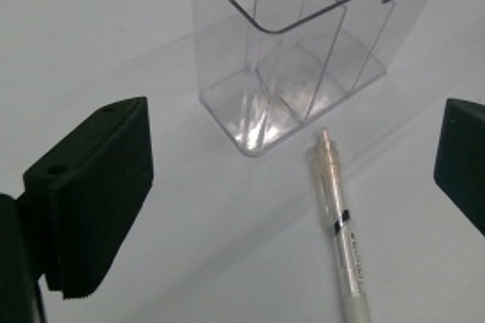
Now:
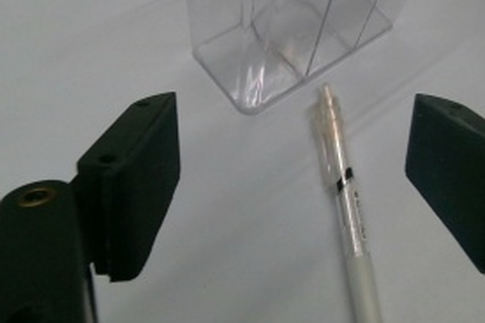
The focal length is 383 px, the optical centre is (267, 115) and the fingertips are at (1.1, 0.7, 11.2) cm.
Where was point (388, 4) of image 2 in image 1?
[383, 52]
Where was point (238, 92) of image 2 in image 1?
[242, 135]
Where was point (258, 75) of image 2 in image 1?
[260, 119]
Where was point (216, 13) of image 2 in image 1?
[221, 59]
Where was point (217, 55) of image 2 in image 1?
[222, 99]
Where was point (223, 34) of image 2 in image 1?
[227, 79]
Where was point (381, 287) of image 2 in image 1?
out of view
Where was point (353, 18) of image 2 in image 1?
[350, 65]
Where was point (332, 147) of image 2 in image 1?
[330, 189]
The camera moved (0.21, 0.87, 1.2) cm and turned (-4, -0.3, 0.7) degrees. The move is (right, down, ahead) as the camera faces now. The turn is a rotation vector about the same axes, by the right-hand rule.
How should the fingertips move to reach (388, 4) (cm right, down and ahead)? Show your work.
Match in image 1: (383, 52)
Lens distortion: small
Corrected for the turn = (383, 52) rotated by (4, 0.3, -0.7) degrees = (386, 23)
Disparity in y = 23 - 4 = 19 px
Pixels from centre = 23 - 115 = -92 px
Depth = (focal length · move down - pixels from centre · move ahead) / disparity = (383 · 0.87 - (-92) · 1.2) / 19 = (333.21 - (-110.4)) / 19 = 443.61 / 19 = 23.3 cm
Right of the camera = (x - centre x) · depth / focal length = (388 - 267) · 23.3 / 383 = 7.4 cm
Down from the camera = (y - centre y) · depth / focal length = (4 - 115) · 23.3 / 383 = -6.8 cm
Offset = (right, down, depth) - fingertips = (7.4, -6.8, 23.3) - (1.1, 0.7, 11.2) = (6.3, -7.5, 12.1) cm
Is that point where the fingertips would close? no
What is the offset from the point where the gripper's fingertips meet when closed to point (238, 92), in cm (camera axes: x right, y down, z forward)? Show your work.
Match in image 1: (242, 135)
Lens distortion: small
Corrected for the turn = (242, 135) rotated by (4, 0.3, -0.7) degrees = (244, 109)
Disparity in y = 109 - 92 = 17 px
Pixels from centre = 109 - 115 = -6 px
Depth = (focal length · move down - pixels from centre · move ahead) / disparity = (383 · 0.87 - (-6) · 1.2) / 17 = (333.21 - (-7.2)) / 17 = 340.41 / 17 = 20.0 cm
Right of the camera = (x - centre x) · depth / focal length = (238 - 267) · 20.0 / 383 = -1.5 cm
Down from the camera = (y - centre y) · depth / focal length = (92 - 115) · 20.0 / 383 = -1.2 cm
Offset = (right, down, depth) - fingertips = (-1.5, -1.2, 20.0) - (1.1, 0.7, 11.2) = (-2.6, -1.9, 8.8) cm
Is that point where the fingertips would close? no
